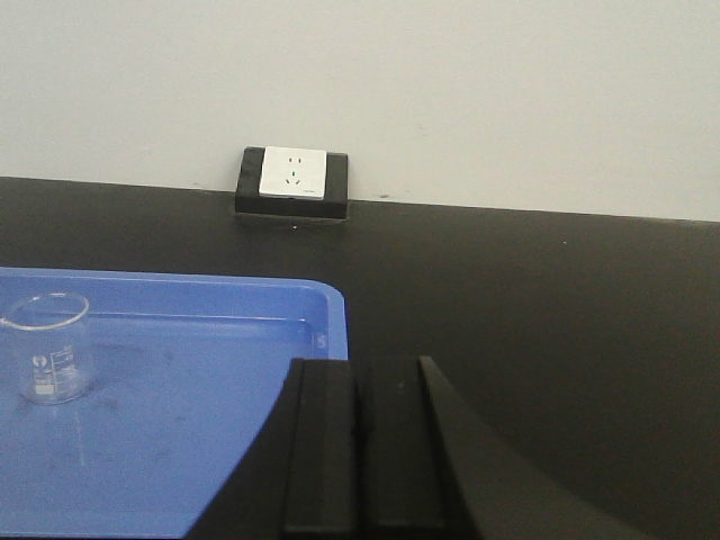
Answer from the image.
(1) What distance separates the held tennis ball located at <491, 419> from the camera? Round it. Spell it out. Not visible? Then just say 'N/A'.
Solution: N/A
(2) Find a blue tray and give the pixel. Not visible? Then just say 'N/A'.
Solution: <226, 384>
